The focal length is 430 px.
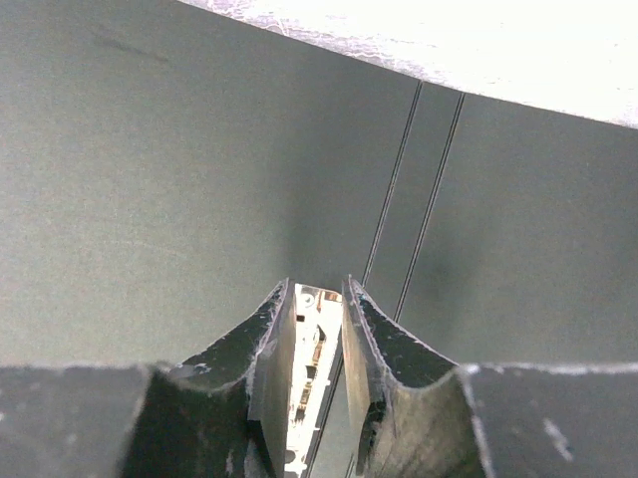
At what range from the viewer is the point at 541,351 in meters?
0.193

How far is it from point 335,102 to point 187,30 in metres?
0.066

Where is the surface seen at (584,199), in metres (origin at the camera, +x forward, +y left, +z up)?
(0.183, -0.114, 0.017)

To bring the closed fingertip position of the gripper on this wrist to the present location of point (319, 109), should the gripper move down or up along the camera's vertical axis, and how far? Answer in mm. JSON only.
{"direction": "up", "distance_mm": 72}

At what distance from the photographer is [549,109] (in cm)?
18.3

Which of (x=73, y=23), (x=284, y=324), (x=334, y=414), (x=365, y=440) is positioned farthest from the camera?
(x=334, y=414)

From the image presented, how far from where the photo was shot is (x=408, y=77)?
18.2 cm

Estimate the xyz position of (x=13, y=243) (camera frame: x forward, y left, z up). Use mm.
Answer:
(178, 127, -2)

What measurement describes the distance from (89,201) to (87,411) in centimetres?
16.9

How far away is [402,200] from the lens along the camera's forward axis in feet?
0.618

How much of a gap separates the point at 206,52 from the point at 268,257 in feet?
0.289

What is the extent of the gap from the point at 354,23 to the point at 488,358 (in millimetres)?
165

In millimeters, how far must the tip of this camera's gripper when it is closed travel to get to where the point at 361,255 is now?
47

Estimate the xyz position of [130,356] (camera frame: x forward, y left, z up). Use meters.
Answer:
(0.192, 0.084, -0.052)

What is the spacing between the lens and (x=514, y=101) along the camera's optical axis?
0.611ft

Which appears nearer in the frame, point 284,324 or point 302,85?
point 284,324

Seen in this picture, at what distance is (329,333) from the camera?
0.627 ft

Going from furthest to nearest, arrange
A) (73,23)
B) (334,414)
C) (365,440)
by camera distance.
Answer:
(334,414)
(73,23)
(365,440)

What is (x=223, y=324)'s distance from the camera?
0.632 feet

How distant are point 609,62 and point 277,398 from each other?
0.626 feet

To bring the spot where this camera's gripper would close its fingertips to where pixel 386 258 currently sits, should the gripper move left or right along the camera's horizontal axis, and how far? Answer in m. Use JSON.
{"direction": "right", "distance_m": 0.030}

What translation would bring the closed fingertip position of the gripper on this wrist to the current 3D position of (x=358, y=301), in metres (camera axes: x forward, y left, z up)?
(-0.032, -0.011, 0.000)

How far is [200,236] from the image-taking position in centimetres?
18.4

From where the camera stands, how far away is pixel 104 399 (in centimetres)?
3.2

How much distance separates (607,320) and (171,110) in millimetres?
207

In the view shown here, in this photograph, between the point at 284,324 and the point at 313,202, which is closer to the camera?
the point at 284,324
